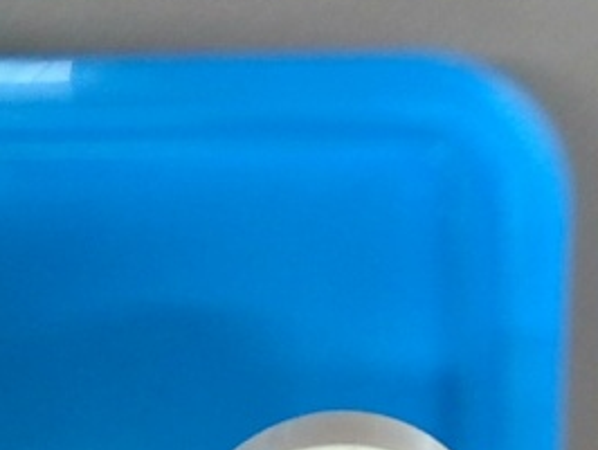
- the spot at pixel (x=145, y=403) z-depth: 24.9 cm
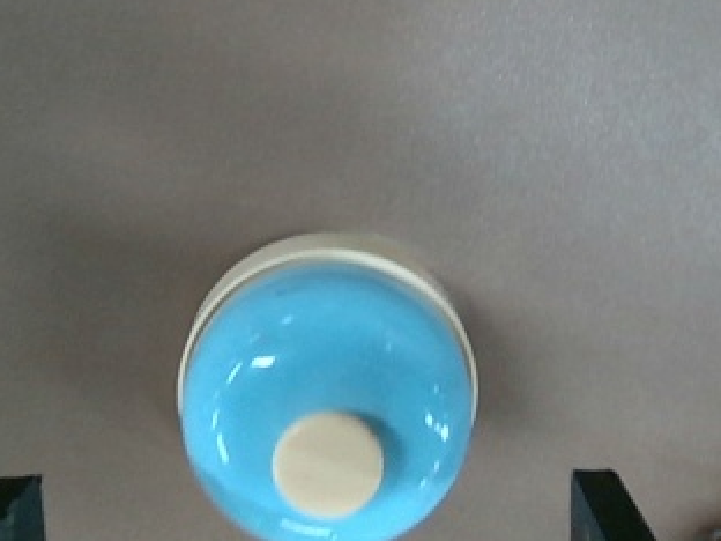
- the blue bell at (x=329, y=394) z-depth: 16.6 cm
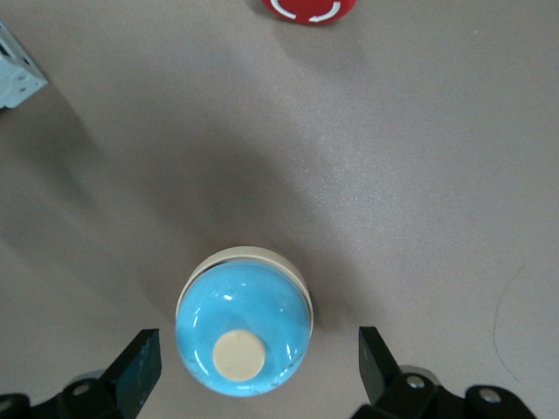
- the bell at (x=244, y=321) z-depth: 12.6 cm
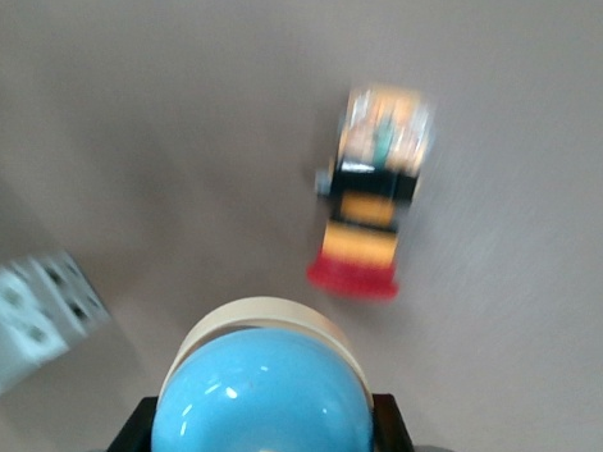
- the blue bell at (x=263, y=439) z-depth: 11.0 cm
